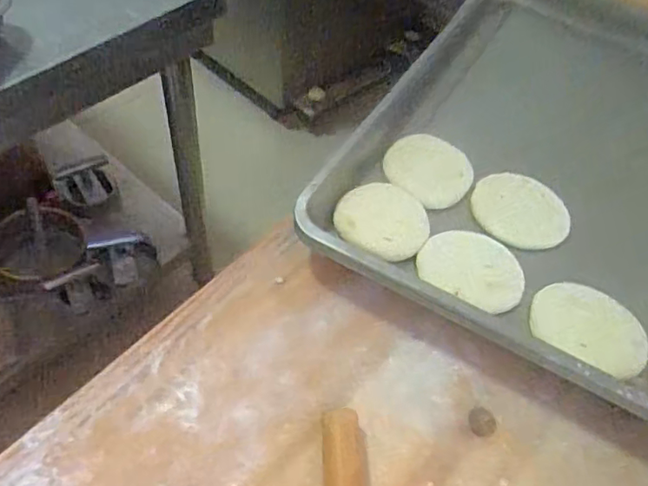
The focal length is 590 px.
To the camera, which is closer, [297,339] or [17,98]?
[297,339]

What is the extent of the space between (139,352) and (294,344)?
135mm

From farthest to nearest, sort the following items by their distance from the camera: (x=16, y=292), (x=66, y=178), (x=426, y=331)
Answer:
(x=66, y=178) → (x=16, y=292) → (x=426, y=331)

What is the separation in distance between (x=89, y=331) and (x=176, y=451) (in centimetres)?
79.0

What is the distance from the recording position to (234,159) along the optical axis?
6.583 ft

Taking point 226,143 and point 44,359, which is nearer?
point 44,359

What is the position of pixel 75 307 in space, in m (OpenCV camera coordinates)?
(-0.488, 0.127, 1.156)

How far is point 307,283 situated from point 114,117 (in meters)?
1.06

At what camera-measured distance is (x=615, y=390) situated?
0.47 metres

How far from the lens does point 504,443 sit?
19.33 inches

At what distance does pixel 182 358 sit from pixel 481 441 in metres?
0.26

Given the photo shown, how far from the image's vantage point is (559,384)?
52.3 cm

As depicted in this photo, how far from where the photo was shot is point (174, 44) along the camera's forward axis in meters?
0.82

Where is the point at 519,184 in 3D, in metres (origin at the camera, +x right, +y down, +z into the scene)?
(0.215, -0.064, 0.646)

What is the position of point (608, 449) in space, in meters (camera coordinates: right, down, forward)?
(0.239, 0.173, 0.495)

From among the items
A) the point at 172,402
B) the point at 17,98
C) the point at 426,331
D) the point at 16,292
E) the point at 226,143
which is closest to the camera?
the point at 172,402

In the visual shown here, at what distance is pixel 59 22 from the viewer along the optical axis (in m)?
1.32

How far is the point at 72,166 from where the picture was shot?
122.3 centimetres

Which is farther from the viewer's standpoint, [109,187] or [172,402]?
[109,187]

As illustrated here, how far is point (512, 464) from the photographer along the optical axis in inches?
18.96

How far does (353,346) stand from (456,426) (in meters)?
0.11

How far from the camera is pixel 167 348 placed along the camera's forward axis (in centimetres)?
51.4

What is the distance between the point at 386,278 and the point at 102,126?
1.17 meters
